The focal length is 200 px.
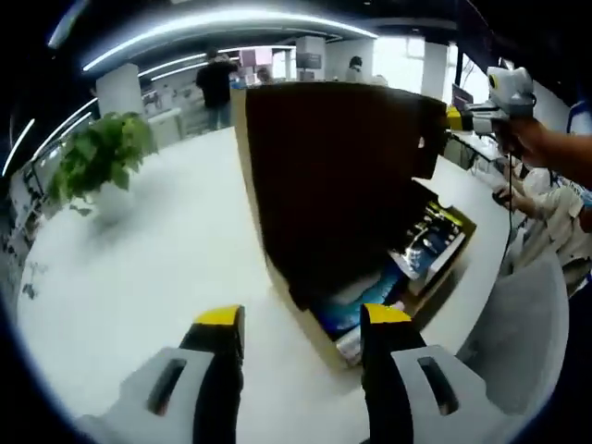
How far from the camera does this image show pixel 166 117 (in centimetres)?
201.2

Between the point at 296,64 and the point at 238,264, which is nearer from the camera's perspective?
the point at 238,264

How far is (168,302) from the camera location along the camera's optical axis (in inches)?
9.13

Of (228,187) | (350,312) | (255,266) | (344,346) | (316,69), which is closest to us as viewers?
(344,346)

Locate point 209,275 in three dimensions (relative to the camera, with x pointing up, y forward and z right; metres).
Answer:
(-0.086, 0.276, -0.148)

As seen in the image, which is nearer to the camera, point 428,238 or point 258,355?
point 258,355

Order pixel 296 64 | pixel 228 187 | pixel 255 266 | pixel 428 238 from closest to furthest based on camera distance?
pixel 428 238
pixel 255 266
pixel 228 187
pixel 296 64

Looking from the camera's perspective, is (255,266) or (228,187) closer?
(255,266)

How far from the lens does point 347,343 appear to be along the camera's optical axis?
0.18m

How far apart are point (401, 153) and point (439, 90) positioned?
4.87 m

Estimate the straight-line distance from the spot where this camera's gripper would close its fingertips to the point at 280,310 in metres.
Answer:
0.14

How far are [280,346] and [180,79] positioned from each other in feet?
19.43

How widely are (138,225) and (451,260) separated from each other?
2.099ft

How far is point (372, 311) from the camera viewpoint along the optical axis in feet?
0.34

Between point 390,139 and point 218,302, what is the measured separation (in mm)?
328

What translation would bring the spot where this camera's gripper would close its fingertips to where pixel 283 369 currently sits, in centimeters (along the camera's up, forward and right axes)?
(-12.4, 5.5, -2.1)

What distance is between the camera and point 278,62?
4.34 metres

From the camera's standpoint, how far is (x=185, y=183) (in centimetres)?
48.5

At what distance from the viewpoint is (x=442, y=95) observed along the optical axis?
2.88 metres

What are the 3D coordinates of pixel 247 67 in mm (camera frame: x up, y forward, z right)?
(2492, 2374, -912)

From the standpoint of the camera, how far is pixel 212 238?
335 mm

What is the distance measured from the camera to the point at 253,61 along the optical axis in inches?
91.87

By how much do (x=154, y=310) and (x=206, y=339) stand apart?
253 millimetres

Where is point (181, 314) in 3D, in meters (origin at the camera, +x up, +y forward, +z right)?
(-0.137, 0.220, -0.177)

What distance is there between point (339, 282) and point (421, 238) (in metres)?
0.13

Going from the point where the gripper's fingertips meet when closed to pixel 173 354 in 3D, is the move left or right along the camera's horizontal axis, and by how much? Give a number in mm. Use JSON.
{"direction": "left", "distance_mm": 49}

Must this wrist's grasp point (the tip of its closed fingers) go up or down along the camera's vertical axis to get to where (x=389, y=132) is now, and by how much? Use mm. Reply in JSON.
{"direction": "up", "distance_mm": 165}
